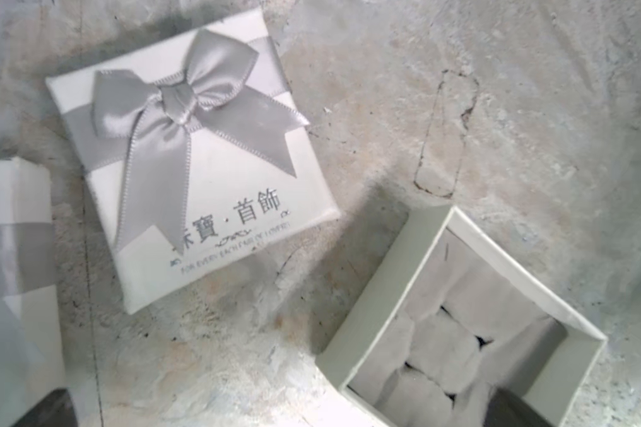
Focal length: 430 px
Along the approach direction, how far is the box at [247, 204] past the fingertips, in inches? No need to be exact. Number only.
2

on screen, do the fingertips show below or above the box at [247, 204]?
below

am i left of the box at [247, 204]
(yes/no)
no

